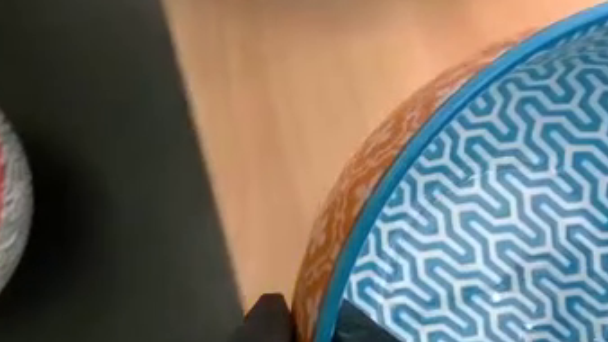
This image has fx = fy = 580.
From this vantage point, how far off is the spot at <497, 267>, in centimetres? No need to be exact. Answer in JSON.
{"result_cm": 13}
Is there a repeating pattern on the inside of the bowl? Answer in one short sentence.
Yes, the inside of the bowl has a repeating pattern.
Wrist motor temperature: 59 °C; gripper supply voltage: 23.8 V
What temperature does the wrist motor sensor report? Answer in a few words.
59 °C
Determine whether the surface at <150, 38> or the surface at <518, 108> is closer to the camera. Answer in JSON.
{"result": "surface at <518, 108>"}
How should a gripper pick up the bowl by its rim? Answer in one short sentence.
Close gently on the rim and lift slowly, keeping the bowl level.
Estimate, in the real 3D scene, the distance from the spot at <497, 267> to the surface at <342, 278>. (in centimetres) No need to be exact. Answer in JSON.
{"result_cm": 6}
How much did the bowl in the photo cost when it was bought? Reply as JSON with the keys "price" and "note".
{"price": null, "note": "The photo can't show what the bowl cost."}
